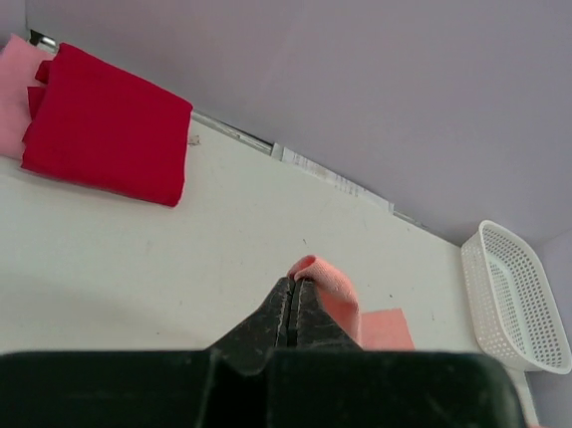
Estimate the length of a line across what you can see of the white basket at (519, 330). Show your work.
Actual size ≈ 34.8 cm
Edge pixels: (484, 221), (532, 371)
Size in the image = √((532 − 484)² + (371 − 221)²) = 157 px
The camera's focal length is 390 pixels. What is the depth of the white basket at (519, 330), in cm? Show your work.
Depth = focal length × actual size / size in the image = 390 × 34.8 / 157 = 86.4 cm
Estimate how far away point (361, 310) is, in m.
0.706
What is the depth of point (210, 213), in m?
0.636
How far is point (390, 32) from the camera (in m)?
0.620
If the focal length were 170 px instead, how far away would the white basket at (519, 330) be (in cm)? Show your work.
Depth = focal length × actual size / size in the image = 170 × 34.8 / 157 = 37.7 cm
